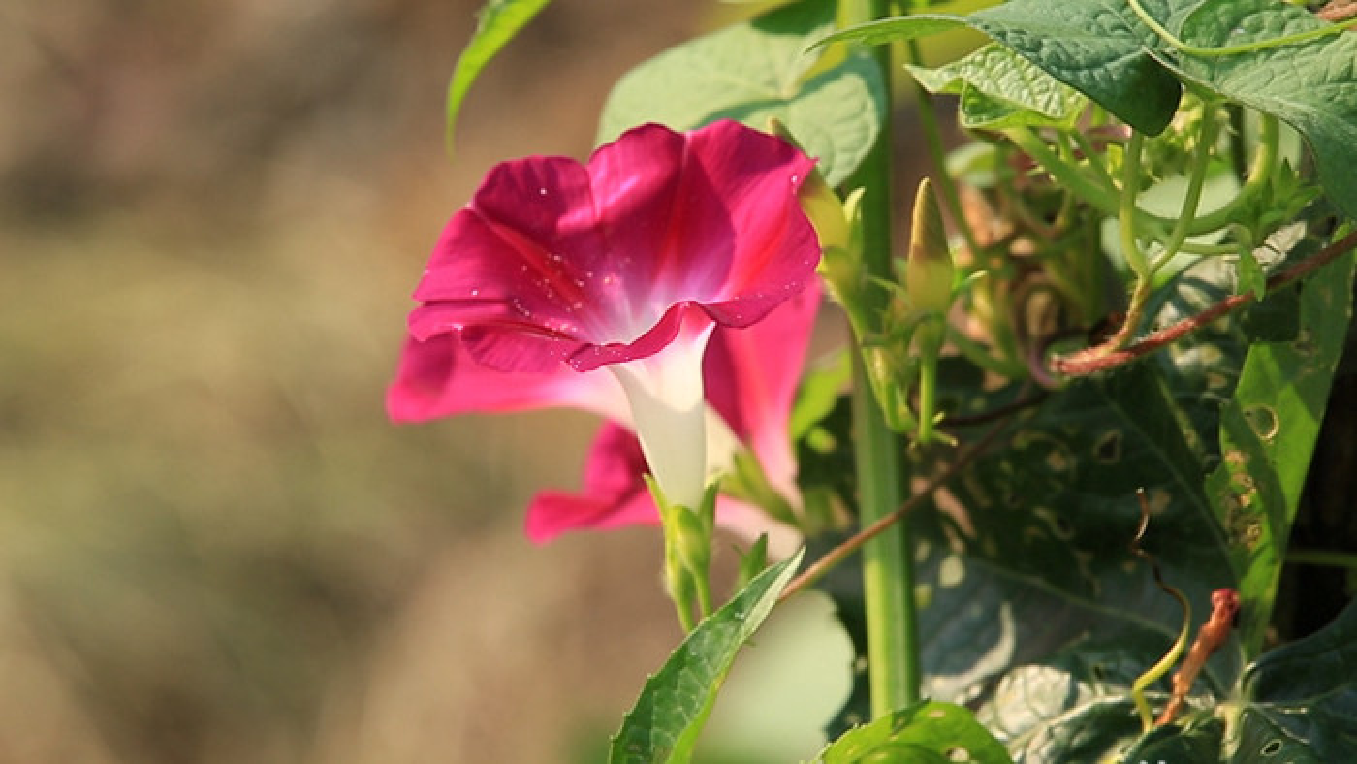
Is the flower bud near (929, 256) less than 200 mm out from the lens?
no
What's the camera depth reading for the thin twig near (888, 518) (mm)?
351 mm
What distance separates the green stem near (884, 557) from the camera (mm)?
352 mm
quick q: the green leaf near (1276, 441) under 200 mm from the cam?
no
